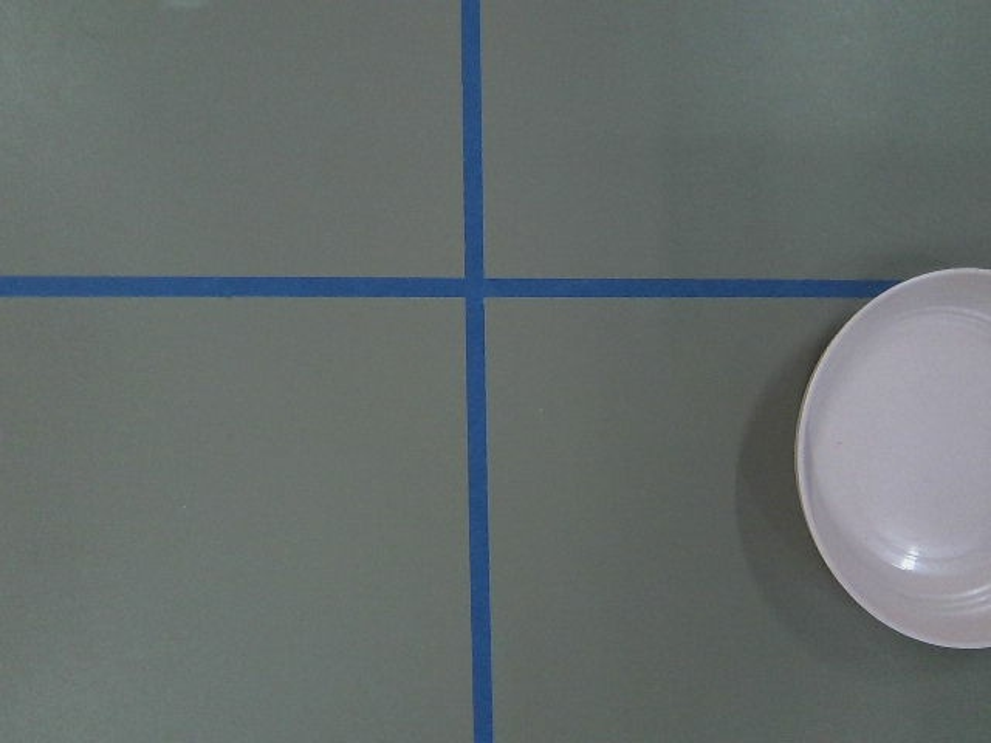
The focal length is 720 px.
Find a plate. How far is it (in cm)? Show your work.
Location: (892, 445)
Edges: (893, 288), (893, 627)
Apparent size = 627 - 288 = 339 px
True size ~ 17.5 cm
Distance from the camera = focal length * true size / apparent size = 720 * 17.5 / 339 = 37.2 cm
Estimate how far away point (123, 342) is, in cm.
35.4
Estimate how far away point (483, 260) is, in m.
0.375
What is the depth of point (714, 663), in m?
0.386
